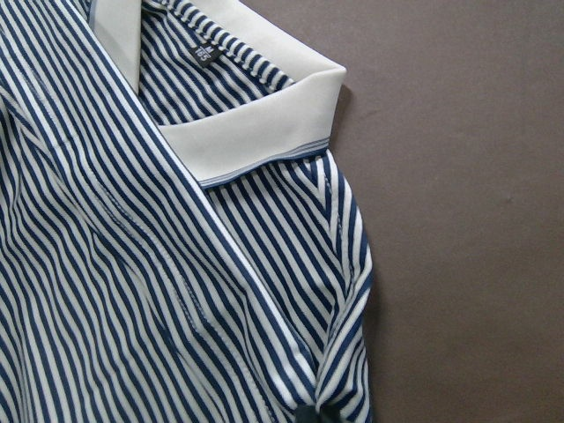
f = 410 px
**Question:** Of the two, the point at 40,92 and the point at 382,380, which one is farther back?
**Answer:** It's the point at 40,92.

**Question:** Quick one: depth of the point at 354,91?
**Answer:** Estimated at 20.4 centimetres.

**Question:** Could you estimate how far the point at 228,341 is from the camera?
**Answer:** I'd say 18.4 centimetres.

**Question:** Give the depth of the point at 10,274 relative to the camera.
**Answer:** I'd say 23.3 centimetres.

